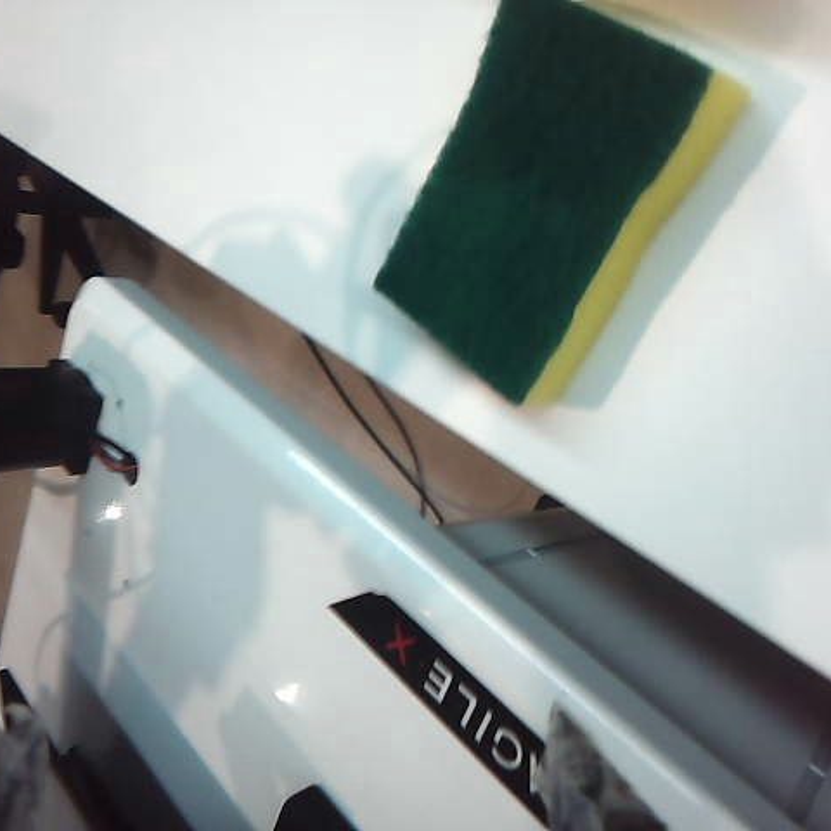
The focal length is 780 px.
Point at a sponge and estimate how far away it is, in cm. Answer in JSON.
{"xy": [563, 193], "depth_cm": 22.3}
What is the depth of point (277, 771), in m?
0.381
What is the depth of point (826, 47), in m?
0.197
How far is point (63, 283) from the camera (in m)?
2.125
